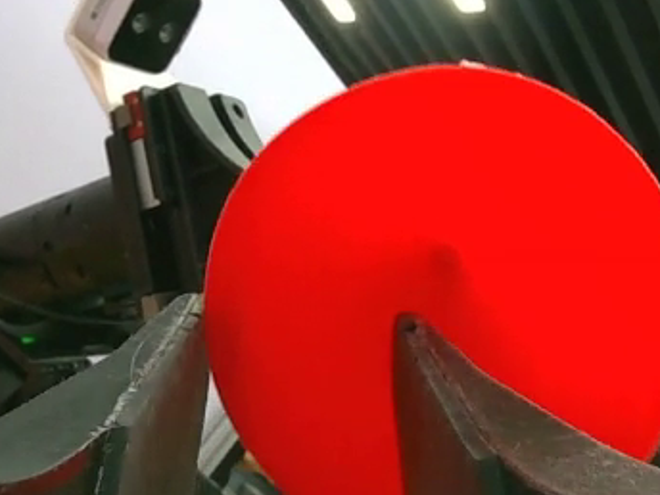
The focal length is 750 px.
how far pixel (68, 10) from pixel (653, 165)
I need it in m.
2.459 metres

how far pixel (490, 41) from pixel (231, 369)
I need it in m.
2.782 metres

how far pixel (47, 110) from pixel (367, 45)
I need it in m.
2.736 metres

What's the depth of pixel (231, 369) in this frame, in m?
0.143 metres

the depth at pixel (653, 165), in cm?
273.9 centimetres

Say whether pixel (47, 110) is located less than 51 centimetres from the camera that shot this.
No

